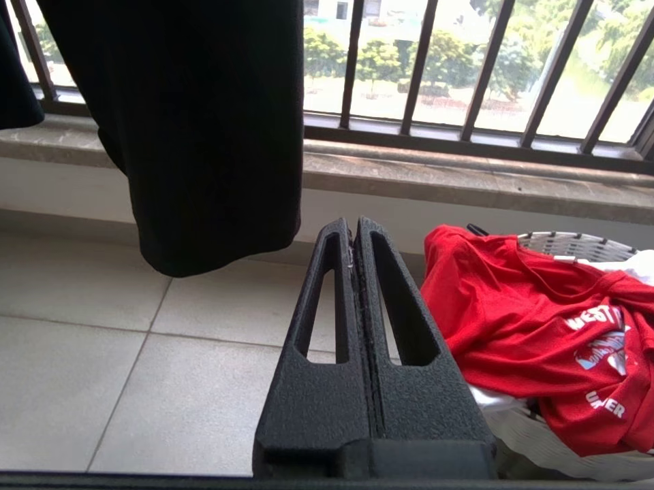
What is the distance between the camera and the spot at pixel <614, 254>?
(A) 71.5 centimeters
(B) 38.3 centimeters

(A) 71.5 centimeters

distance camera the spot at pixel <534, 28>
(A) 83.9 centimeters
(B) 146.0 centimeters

(A) 83.9 centimeters

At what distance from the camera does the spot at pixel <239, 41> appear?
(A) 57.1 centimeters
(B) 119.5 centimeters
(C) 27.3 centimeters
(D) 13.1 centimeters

(C) 27.3 centimeters

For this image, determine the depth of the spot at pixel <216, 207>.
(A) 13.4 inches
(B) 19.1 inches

(A) 13.4 inches

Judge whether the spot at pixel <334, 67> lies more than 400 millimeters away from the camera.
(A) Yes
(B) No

(A) Yes

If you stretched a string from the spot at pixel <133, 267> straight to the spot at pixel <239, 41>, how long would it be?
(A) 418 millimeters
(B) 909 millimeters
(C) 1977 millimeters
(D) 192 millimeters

(B) 909 millimeters

